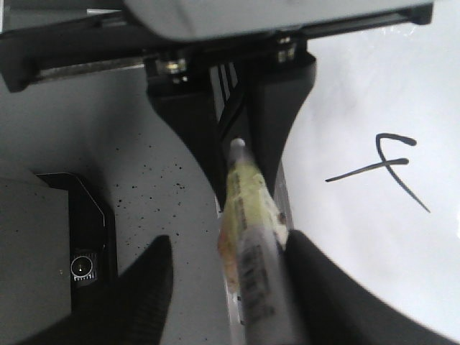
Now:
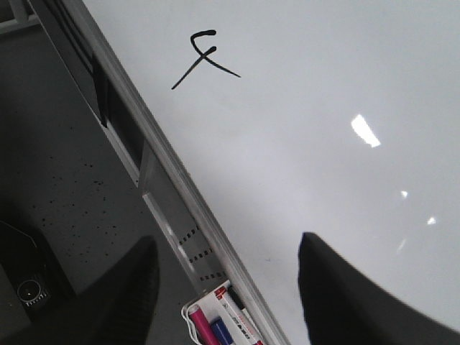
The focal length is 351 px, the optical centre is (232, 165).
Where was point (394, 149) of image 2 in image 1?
out of view
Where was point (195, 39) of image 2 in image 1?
[383, 139]
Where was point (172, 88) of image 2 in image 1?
[327, 181]
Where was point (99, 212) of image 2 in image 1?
[169, 214]
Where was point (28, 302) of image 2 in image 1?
[76, 277]
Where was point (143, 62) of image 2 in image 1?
[302, 136]
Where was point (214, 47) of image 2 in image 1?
[406, 160]
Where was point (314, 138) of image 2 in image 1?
out of view
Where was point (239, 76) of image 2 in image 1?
[428, 210]
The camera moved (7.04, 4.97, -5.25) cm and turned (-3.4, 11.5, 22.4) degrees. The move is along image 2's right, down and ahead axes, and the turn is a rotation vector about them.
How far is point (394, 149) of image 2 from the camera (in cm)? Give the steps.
In image 1: out of view, so can't triangulate
Depth ~ 25.0 cm
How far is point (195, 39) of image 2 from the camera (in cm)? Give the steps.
In image 1: (383, 139)
Lens distortion: small
Corrected for the turn = (383, 139) rotated by (3.4, -11.5, -22.4) degrees = (284, 81)
Shift in x = 284 - 195 = 89 px
Pixels from centre = 284 - 232 = 52 px
Depth = (focal length * move right - pixels from centre * move ahead) / shift = (351 * 7.04 - 52 * (-5.25)) / 89 = (2471.04 - (-273)) / 89 = 2744.04 / 89 = 30.8 cm
